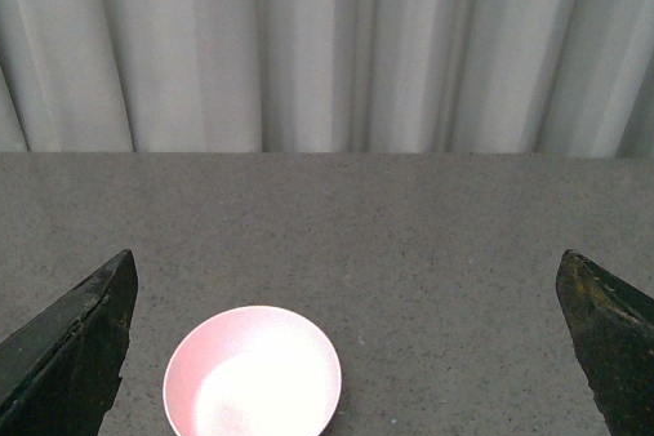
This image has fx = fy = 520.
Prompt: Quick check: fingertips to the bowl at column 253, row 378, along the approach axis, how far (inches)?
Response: 7.1 in

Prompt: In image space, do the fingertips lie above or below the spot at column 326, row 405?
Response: above

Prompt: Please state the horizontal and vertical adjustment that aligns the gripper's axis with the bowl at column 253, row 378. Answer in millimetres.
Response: 41 mm to the left and 285 mm down

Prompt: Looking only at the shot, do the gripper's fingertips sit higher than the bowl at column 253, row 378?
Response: yes

